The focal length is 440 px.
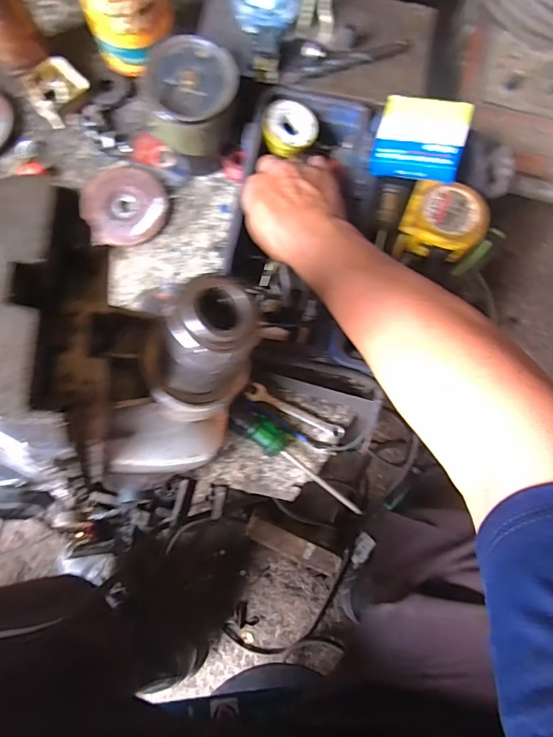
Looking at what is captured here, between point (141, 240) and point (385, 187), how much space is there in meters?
0.27

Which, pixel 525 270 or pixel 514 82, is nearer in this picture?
pixel 514 82

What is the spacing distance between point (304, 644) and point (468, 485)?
1.911 feet

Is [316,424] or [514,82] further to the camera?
[514,82]

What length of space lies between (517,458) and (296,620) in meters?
0.61

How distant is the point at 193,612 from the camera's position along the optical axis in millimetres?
767

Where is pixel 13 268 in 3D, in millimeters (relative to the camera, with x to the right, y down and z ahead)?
(-88, -34, 148)

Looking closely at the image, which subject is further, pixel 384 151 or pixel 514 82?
pixel 514 82

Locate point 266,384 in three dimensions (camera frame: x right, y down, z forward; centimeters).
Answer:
(-1.1, 1.7, 48.2)

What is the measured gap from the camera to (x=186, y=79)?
16.39 inches

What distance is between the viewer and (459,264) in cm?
42.9

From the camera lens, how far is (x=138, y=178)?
20.01 inches

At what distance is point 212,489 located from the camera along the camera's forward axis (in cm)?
46.9

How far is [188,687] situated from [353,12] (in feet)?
3.06

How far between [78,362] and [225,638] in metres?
0.69

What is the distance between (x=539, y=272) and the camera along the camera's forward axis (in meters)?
0.80

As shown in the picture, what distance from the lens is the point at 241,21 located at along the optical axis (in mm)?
454

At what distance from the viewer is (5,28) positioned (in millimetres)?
450

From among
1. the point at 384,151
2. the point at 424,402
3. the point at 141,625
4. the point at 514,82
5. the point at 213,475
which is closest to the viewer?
the point at 424,402

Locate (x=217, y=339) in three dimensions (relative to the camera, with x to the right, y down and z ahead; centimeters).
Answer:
(-2.3, -1.1, 17.2)

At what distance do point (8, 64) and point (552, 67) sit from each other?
626 mm

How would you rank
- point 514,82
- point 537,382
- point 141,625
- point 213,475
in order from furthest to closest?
point 141,625 > point 514,82 > point 213,475 > point 537,382

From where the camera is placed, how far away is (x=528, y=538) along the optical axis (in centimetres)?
21.9
